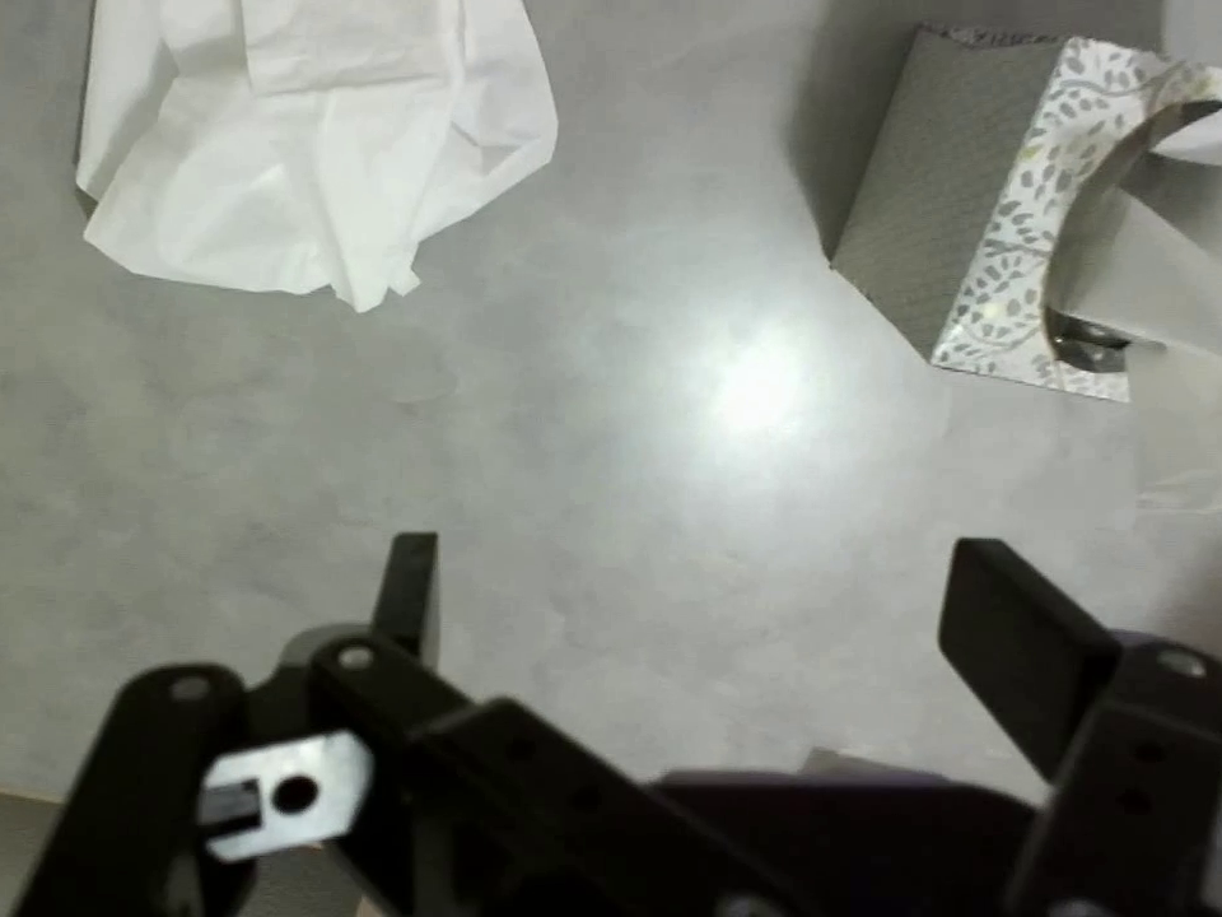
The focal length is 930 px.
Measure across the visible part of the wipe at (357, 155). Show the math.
Physical span ≈ 22.3 cm
Edges: (79, 155), (550, 155)
Span in the image = 550 - 79 = 471 px
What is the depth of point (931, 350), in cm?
33.9
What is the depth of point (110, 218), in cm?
42.3
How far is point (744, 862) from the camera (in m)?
0.074
